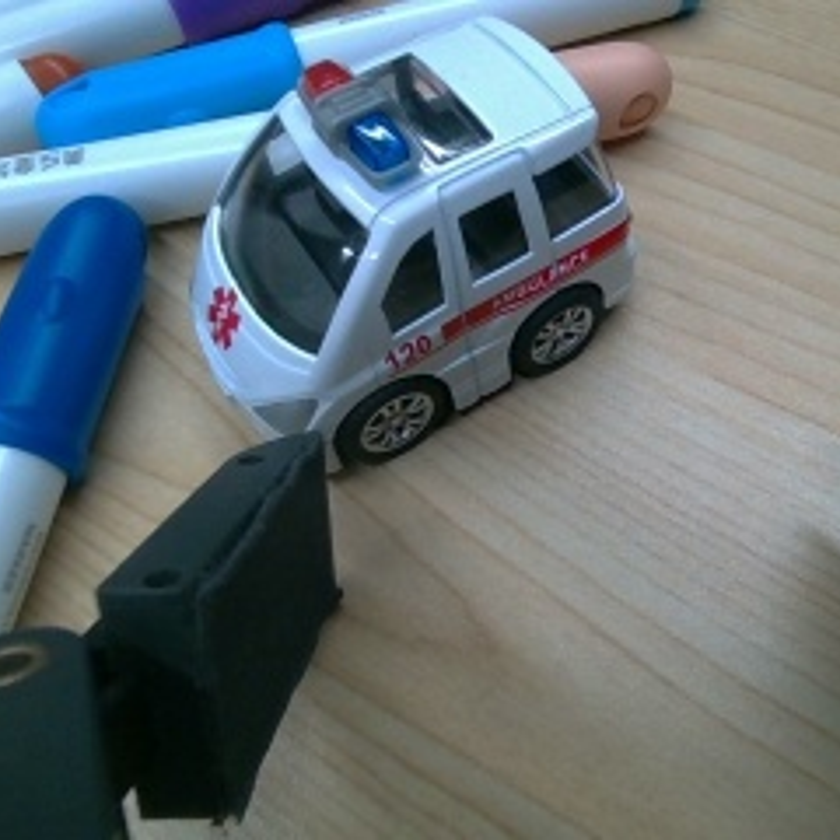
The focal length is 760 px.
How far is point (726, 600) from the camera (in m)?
0.103
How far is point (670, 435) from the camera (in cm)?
11.6
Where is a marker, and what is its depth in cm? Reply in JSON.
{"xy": [15, 435], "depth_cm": 10.3}
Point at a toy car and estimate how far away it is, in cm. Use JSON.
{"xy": [414, 253], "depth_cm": 9.0}
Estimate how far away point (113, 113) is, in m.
0.131
